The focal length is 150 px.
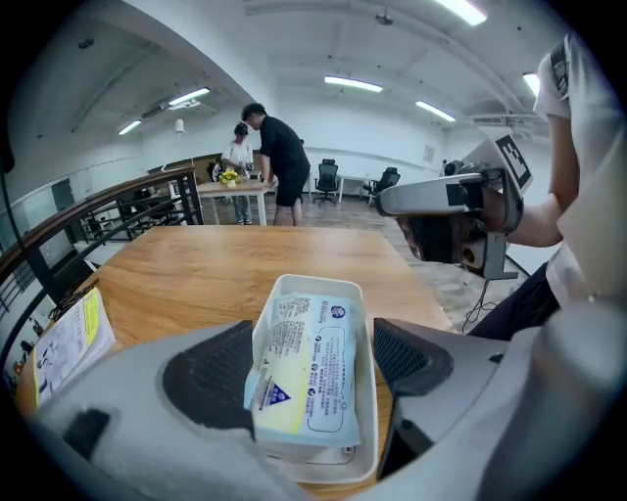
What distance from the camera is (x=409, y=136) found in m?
3.51

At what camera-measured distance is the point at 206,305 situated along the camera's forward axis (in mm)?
222

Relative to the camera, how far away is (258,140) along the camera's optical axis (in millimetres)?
3572

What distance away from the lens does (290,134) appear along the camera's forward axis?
4.024 feet

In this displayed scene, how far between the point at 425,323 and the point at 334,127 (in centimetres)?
489.9

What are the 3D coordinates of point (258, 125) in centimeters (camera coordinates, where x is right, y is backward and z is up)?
(-53.2, -112.9, 121.1)

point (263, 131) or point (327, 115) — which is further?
point (327, 115)

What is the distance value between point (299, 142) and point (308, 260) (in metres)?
1.52

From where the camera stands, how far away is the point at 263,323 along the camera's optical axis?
16.0cm

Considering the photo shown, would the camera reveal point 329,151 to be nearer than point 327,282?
No

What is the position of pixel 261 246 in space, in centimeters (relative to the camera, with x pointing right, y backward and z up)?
(-14.7, -40.3, 1.3)

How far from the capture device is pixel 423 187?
10.2 centimetres

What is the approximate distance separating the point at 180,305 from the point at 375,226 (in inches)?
117.13

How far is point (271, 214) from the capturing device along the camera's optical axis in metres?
2.88

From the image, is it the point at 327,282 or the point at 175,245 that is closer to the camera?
the point at 327,282

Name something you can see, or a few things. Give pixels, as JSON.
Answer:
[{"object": "white container", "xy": [364, 391]}, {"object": "dark railing", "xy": [147, 205]}]

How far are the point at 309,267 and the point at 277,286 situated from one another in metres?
0.14

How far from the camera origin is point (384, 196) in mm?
125
